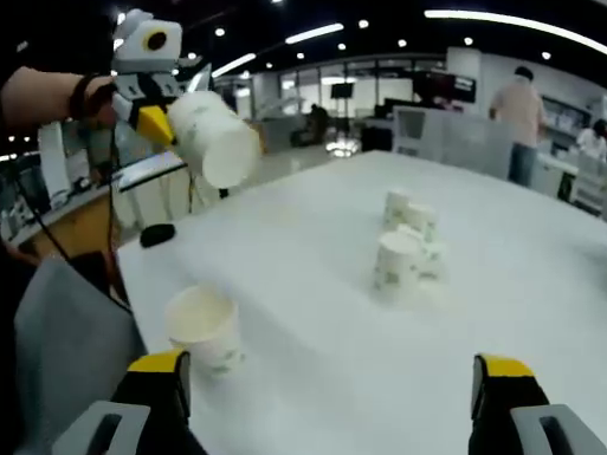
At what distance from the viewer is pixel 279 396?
8.04 inches

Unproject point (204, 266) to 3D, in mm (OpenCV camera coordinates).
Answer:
(-177, 66, 419)

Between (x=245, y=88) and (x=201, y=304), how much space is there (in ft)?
20.684

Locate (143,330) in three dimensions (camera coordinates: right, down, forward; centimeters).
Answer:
(-23.4, 14.0, 28.6)

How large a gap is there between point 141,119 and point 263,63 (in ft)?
21.815

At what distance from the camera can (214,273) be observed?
39.8cm

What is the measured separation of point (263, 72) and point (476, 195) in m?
6.281

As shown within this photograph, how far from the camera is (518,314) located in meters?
0.239

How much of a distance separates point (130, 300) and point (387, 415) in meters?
0.413

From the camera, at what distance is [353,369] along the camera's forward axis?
22.6 centimetres

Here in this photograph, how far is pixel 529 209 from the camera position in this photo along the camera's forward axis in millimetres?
547

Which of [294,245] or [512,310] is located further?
[294,245]

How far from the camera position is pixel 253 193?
0.743 meters

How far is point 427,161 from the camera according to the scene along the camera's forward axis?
105.5 centimetres

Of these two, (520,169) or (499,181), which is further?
(520,169)

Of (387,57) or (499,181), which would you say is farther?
(387,57)

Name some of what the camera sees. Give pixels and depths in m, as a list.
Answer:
- worktop [434, 361]: 0.216 m
- lone cup [205, 327]: 0.183 m

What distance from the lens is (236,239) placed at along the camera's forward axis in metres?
0.498
